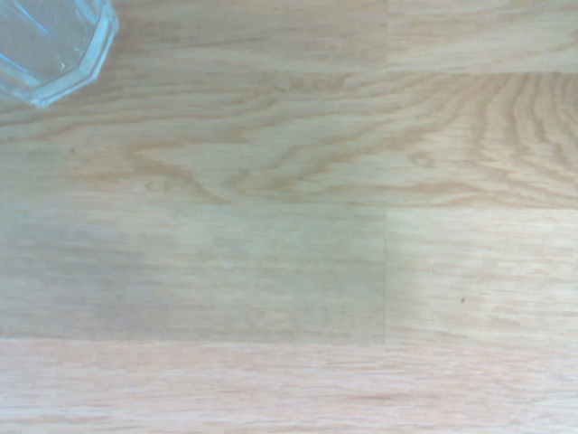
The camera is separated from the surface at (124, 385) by 20cm.
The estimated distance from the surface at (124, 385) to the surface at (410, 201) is 13cm.
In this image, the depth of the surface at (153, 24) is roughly 21cm.
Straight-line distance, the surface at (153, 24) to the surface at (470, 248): 14cm.
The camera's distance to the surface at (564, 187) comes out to 20cm.
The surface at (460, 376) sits 20cm from the camera.
